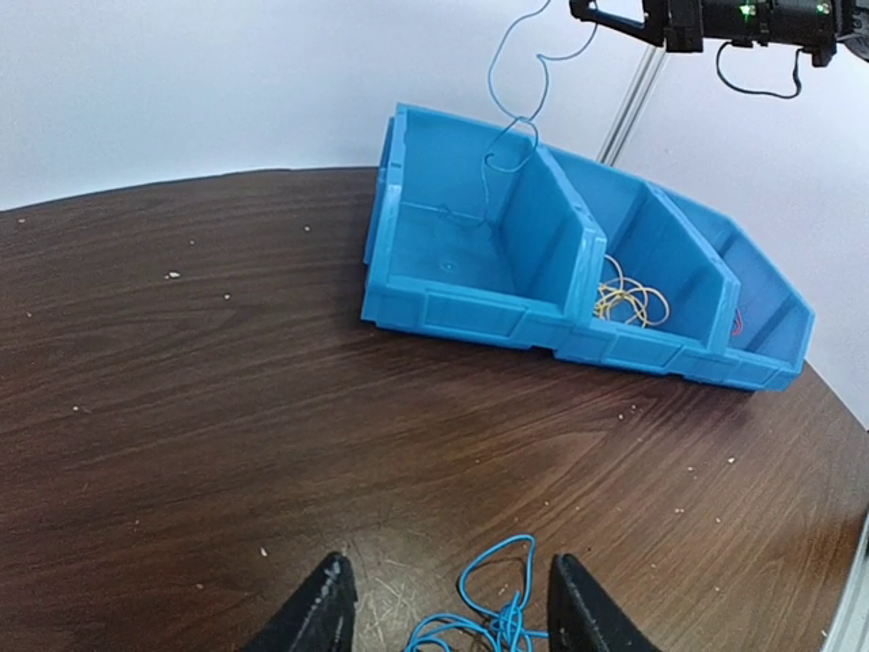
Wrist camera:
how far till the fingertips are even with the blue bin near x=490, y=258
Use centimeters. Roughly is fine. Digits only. 38
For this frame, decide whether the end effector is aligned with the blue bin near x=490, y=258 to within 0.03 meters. no
